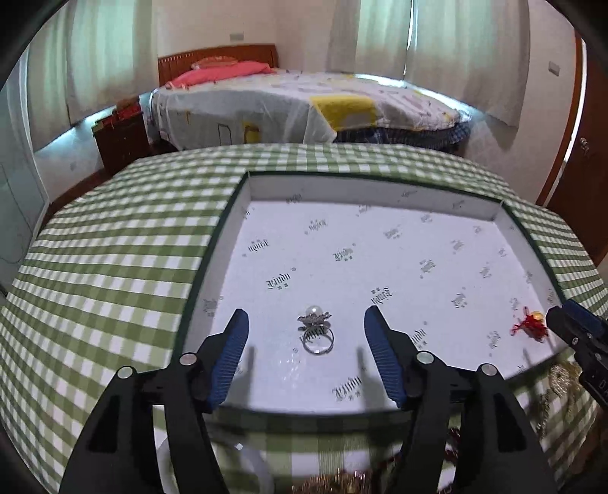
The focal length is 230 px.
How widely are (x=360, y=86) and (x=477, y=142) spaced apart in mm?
1018

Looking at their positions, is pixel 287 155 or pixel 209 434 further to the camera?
pixel 287 155

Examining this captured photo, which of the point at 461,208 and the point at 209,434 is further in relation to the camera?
the point at 461,208

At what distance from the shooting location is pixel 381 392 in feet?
0.382

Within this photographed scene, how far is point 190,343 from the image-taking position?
4.42 inches

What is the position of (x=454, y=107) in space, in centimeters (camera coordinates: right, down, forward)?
(99.8, -99.8, 111.1)

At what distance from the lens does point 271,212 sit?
0.229m

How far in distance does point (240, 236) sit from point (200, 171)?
0.169m

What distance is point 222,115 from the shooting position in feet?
2.112

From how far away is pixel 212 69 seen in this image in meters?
1.358

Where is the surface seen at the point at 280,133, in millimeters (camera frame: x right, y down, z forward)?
(-65, -291, 505)

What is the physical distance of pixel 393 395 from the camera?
67mm

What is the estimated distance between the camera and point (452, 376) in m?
0.061

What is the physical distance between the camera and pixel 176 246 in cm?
19.6

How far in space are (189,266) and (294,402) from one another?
13.6 centimetres

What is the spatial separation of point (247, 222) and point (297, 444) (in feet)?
0.620

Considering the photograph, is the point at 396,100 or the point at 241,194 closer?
the point at 241,194
